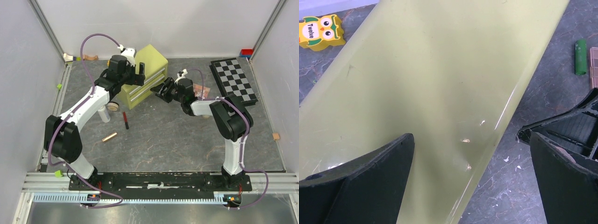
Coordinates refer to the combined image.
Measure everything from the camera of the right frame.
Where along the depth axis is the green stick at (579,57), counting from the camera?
38.0 cm.
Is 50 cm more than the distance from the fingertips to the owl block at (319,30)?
Yes.
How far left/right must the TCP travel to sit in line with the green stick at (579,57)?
Right: 20.5 cm.
